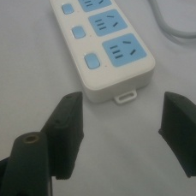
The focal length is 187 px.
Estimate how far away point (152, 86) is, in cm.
19.3
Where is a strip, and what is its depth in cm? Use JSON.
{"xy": [103, 42], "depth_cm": 18.6}
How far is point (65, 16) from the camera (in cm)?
20.8
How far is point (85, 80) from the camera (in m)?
0.167
